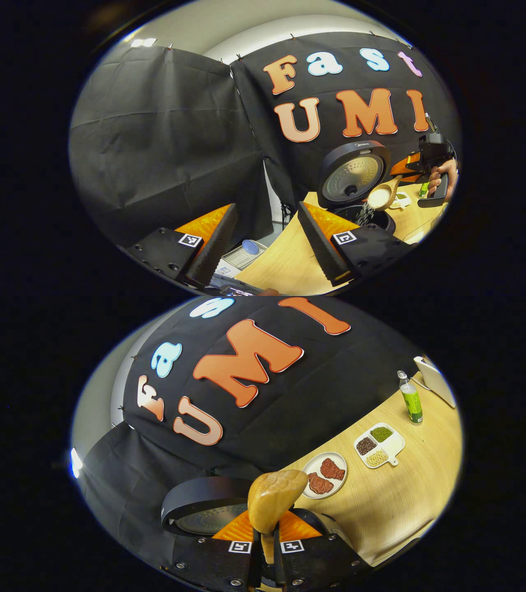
The camera is separated from the surface at column 324, row 119 by 73.6 cm.
The camera depth at the surface at column 217, row 119 is 76.7 cm.
The surface at column 162, row 143 is at a depth of 44.4 cm.
The surface at column 288, row 72 has a depth from the camera of 77.1 cm.
Along the camera's viewing axis, the surface at column 162, row 159 is 43.7 cm out.
The surface at column 303, row 209 sits 12.4 cm from the camera.
Measured from the camera, the surface at column 280, row 214 is 122.6 cm away.
